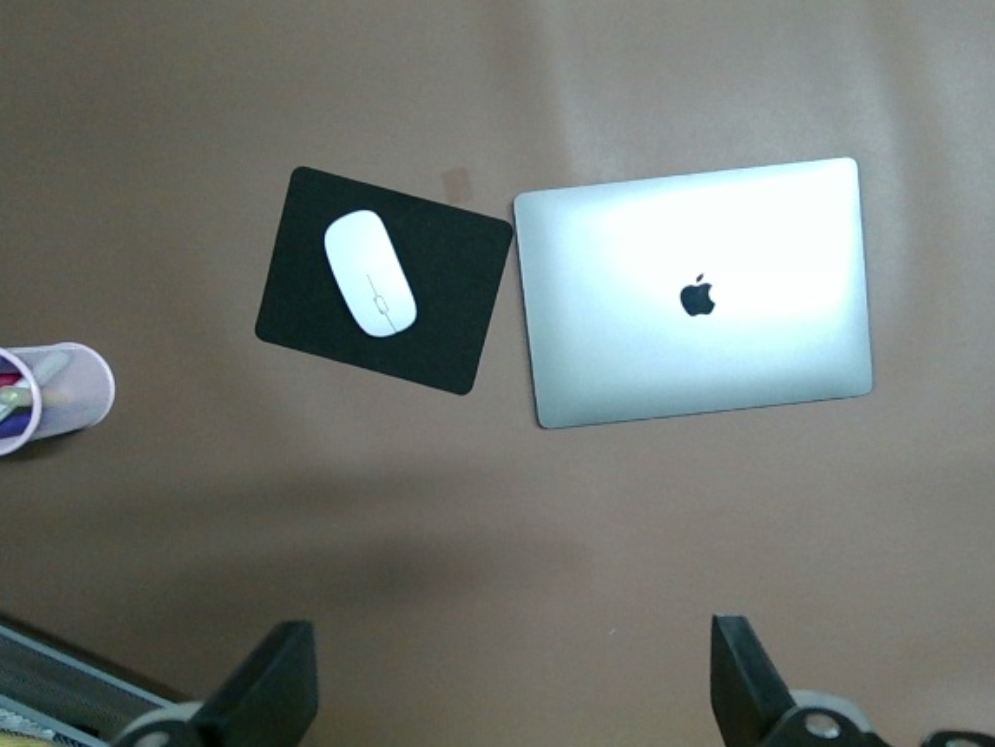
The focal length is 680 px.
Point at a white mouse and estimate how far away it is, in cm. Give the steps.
Pixel: (363, 257)
Opposite edges: (344, 215), (393, 334)
Apparent size = √((393 - 344)² + (334 - 215)²) = 129 px
True size ≈ 11.2 cm
Depth = focal length · true size / apparent size = 680 · 11.2 / 129 = 59.0 cm
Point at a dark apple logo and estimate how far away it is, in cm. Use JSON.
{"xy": [695, 296], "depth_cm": 59.9}
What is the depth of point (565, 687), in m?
0.642
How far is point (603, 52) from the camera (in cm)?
58.7
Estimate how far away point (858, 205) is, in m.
0.591
